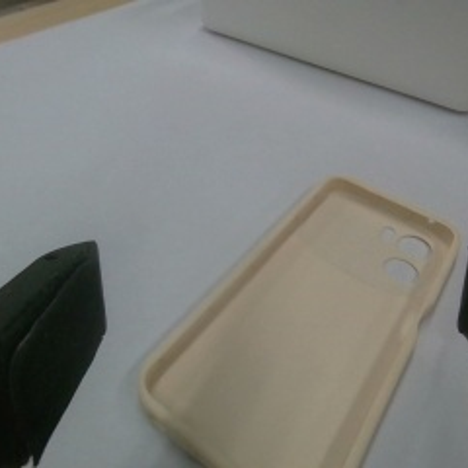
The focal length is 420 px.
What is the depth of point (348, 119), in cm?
31.8
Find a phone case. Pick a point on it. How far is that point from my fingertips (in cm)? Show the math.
Where the fingertips would meet: at (276, 262), depth: about 11.4 cm
Phone case: at (305, 322), depth: about 18.9 cm
Ahead = object depth - fingertip depth = 18.9 - 11.4 = 7.5 cm
Right of the fingertips: about 1.9 cm
Down from the fingertips: about 3.2 cm
Distance = sqrt(ahead^2 + right^2 + down^2) = sqrt(7.5^2 + 1.9^2 + 3.2^2) = 8.4 cm
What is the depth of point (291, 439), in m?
0.15
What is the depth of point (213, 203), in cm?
24.1
